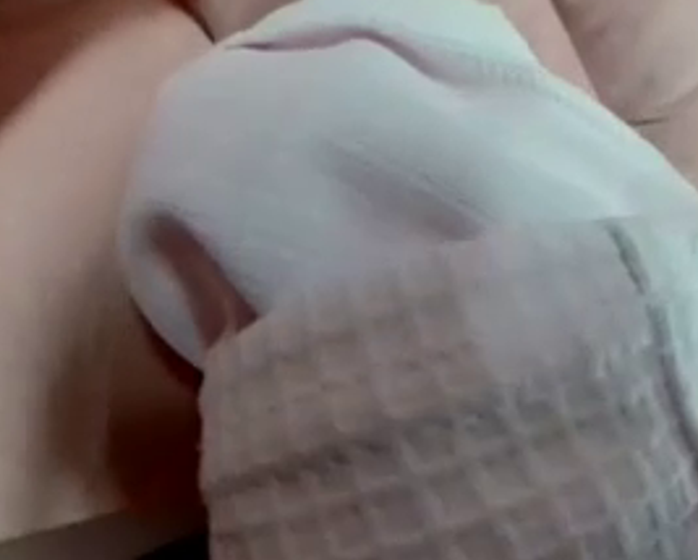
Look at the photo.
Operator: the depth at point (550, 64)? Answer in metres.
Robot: It's roughly 0.167 metres from the lens.
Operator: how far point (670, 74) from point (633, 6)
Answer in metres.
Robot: Just about 0.054 metres.
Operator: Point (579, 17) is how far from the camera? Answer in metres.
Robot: Maybe 0.159 metres.
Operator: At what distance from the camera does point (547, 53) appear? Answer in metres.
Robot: Depth: 0.164 metres.
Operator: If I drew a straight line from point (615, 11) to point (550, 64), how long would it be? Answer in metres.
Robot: approx 0.051 metres
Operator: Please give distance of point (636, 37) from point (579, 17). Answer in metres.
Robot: It's about 0.040 metres.
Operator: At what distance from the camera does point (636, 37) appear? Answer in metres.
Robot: It's about 0.160 metres away.
